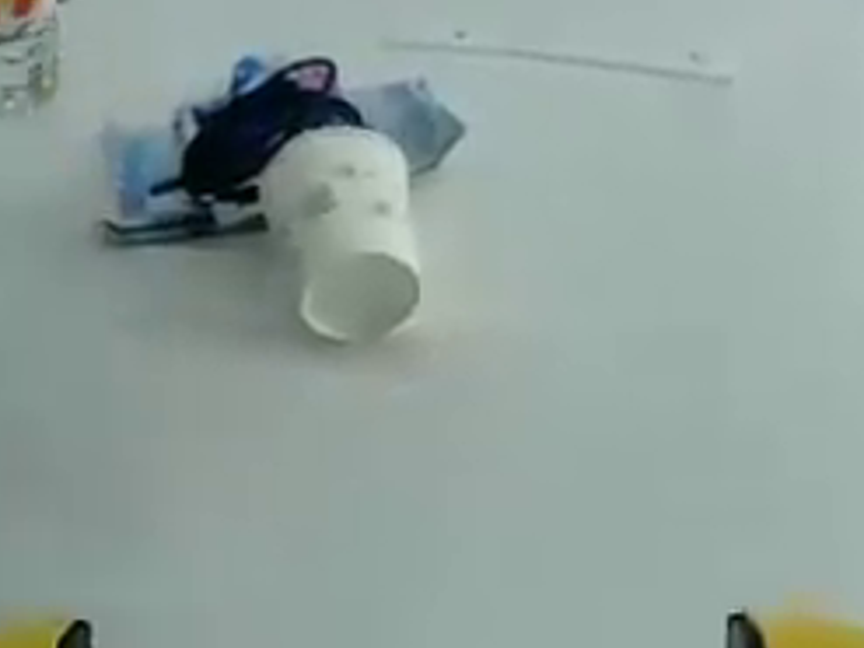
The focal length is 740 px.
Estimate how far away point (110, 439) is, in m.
0.292
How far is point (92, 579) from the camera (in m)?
0.242
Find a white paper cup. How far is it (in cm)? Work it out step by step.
Pixel: (334, 187)
Opposite edges: (328, 133), (353, 341)
Span in the image = sqrt((353 - 328)**2 + (341 - 133)**2) = 209 px
Real span ~ 9.7 cm
Depth = focal length * real span / span in the image = 740 * 9.7 / 209 = 34.3 cm
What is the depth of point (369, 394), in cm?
30.5
